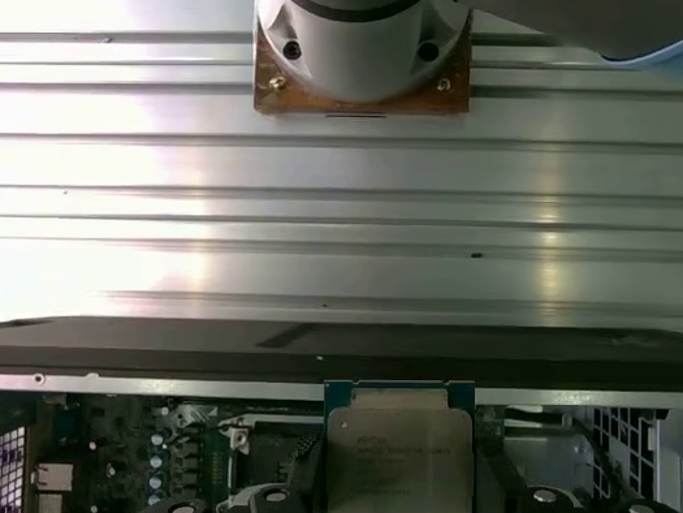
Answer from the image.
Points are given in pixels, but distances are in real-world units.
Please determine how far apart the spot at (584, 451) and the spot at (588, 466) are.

about 1.1 cm

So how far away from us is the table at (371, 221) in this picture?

about 37.9 cm

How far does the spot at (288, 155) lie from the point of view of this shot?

about 38.7 cm

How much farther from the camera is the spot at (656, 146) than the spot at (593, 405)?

about 16.7 cm

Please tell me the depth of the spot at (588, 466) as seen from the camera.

about 34.7 cm

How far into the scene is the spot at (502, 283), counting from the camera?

about 36.9 cm

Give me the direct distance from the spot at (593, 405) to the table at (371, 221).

about 21.5 cm

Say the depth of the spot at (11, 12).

about 41.4 cm

